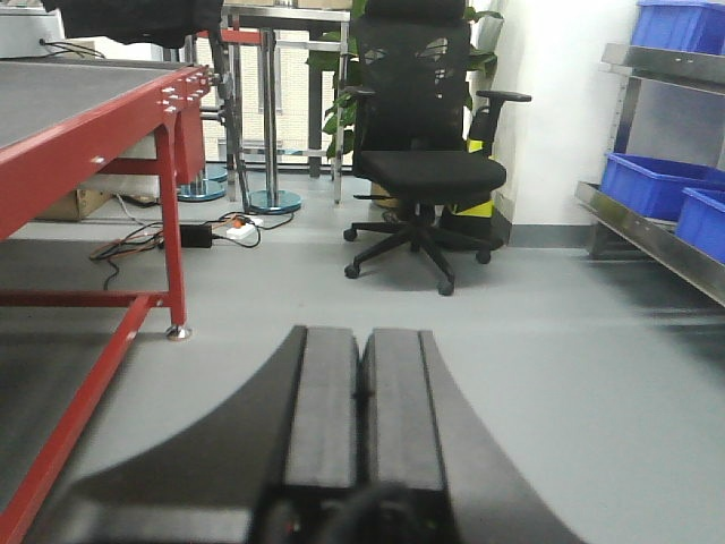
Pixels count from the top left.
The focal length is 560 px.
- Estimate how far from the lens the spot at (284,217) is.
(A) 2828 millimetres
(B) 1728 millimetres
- (A) 2828 millimetres
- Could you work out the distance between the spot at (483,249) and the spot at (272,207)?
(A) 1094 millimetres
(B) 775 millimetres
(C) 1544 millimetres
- (A) 1094 millimetres
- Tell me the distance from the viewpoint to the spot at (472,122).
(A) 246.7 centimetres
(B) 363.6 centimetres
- (A) 246.7 centimetres
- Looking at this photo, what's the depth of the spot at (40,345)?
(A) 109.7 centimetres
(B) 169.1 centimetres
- (B) 169.1 centimetres
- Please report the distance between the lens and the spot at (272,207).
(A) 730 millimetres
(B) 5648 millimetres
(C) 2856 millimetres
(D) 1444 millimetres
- (C) 2856 millimetres
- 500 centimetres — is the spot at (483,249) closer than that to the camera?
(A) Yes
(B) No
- (A) Yes
